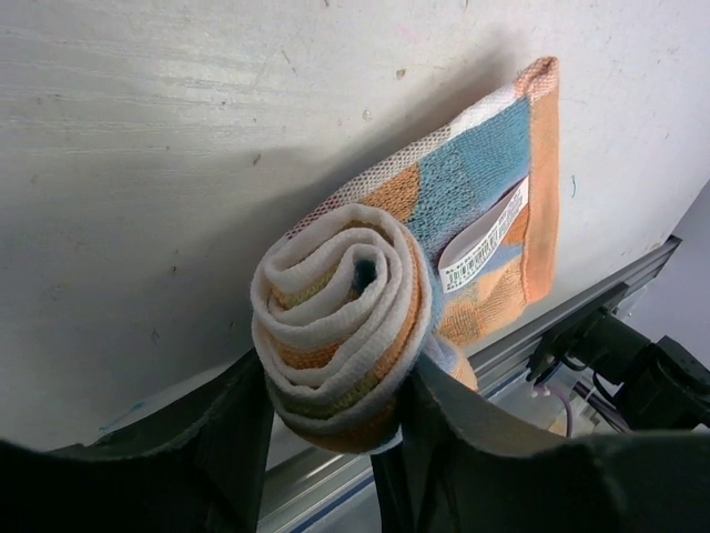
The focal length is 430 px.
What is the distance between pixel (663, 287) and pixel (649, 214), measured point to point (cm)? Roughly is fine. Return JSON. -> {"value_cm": 32}
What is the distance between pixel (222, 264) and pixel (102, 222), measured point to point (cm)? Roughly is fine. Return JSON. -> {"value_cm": 3}
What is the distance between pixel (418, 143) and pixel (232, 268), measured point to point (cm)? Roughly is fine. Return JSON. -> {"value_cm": 7}
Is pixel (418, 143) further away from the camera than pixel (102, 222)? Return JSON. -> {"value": true}
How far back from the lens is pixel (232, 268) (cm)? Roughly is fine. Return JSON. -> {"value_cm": 12}
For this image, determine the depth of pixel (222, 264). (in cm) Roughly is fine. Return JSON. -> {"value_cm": 12}
